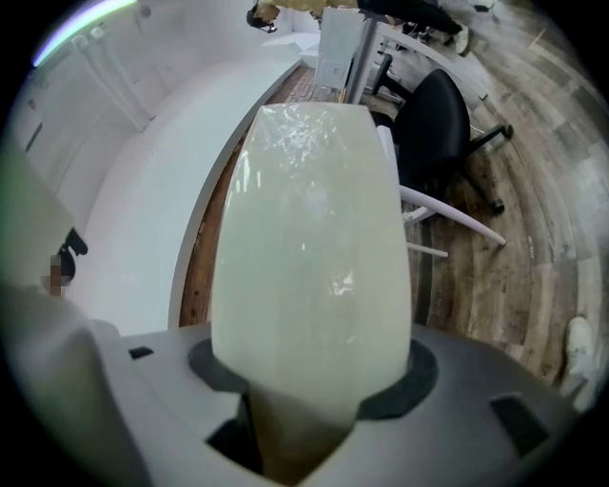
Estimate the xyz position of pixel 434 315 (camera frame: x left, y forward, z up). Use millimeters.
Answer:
(-755, 645, -434)

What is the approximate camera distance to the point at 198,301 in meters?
0.640

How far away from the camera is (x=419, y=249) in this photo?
27.61 inches

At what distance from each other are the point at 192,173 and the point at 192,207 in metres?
0.237

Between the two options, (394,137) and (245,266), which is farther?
(394,137)

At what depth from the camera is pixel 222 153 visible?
0.704m

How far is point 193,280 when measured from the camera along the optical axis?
0.661 meters

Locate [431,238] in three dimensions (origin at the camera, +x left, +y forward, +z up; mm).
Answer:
(-824, 793, 33)

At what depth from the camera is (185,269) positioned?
609 millimetres

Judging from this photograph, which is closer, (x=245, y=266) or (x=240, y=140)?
(x=245, y=266)

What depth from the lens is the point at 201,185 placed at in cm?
63.3

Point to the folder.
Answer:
(310, 237)

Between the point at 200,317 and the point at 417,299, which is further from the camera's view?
the point at 417,299

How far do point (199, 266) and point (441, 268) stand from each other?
4.609ft

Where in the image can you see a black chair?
(439,114)

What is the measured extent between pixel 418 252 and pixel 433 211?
2.015ft

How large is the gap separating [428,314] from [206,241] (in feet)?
4.605

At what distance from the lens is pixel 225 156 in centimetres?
74.1

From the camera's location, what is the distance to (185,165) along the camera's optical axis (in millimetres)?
656
